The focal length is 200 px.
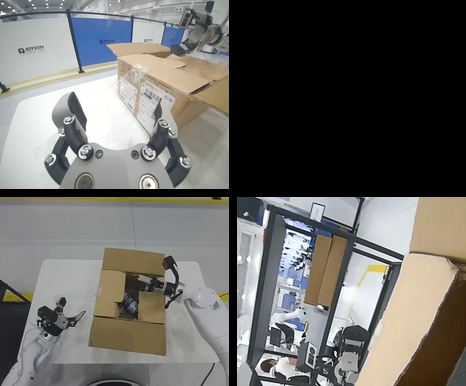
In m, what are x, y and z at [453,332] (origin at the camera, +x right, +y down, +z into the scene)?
(0.154, 0.063, 0.296)

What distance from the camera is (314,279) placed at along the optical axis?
962 millimetres

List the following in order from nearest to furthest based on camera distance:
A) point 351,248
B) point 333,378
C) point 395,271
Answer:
point 333,378
point 351,248
point 395,271

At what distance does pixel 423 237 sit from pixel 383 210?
3.286 metres

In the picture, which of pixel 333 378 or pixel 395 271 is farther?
pixel 395 271

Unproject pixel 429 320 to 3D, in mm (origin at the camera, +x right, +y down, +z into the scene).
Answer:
(66, 26, 171)

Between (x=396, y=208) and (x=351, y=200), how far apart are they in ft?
5.805

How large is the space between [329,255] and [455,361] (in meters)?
0.736

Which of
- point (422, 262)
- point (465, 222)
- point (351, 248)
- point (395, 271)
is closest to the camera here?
point (465, 222)

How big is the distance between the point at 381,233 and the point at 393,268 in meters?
1.926

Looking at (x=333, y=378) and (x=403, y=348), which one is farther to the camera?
(x=333, y=378)

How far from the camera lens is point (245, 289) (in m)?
5.909

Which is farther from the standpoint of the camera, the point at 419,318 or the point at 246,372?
the point at 419,318

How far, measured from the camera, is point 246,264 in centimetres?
580.2

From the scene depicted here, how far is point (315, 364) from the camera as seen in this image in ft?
1.487

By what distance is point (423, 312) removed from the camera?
184 mm

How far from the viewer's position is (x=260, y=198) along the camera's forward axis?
4.381 m

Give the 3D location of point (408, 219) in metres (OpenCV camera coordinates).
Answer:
(0.595, -0.719, 2.308)

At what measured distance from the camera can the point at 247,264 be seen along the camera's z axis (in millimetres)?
5801

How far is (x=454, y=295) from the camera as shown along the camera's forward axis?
277 mm

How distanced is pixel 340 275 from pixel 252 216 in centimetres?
412.7

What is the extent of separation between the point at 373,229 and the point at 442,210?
135.14 inches

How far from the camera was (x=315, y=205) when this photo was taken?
3835 mm
